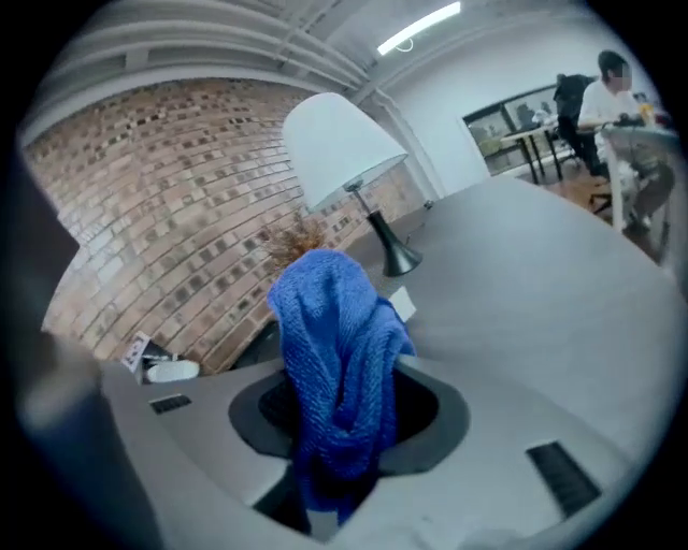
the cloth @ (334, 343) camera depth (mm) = 77
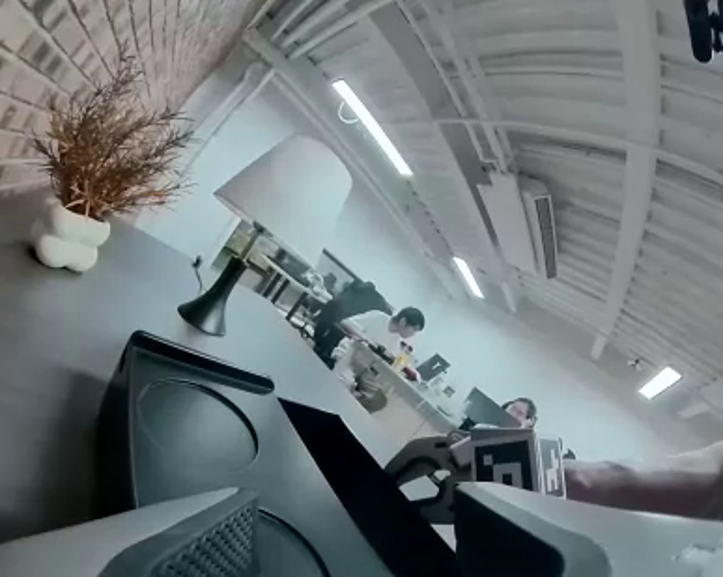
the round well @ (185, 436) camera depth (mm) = 133
